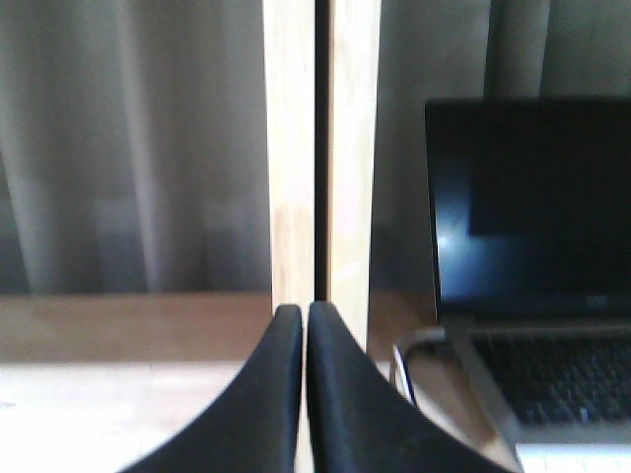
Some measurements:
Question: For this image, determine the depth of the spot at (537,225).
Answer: Depth: 454 mm.

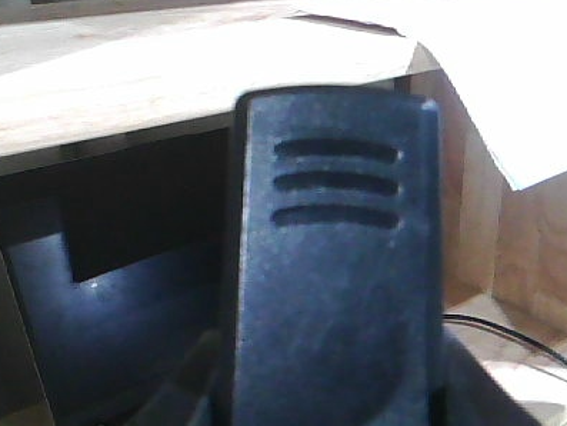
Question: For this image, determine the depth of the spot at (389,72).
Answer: Depth: 359 mm.

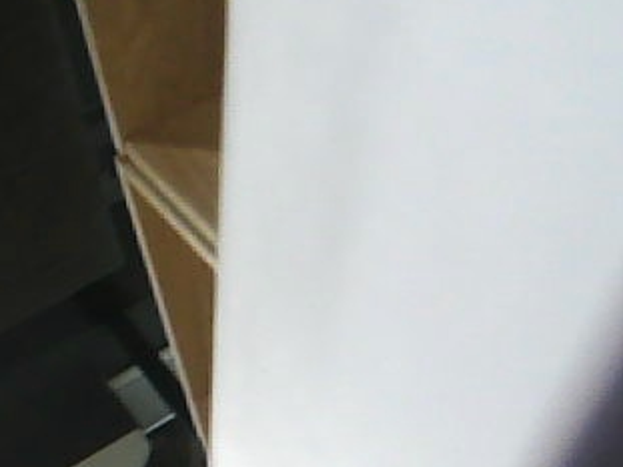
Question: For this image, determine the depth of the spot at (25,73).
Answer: Depth: 1201 mm.

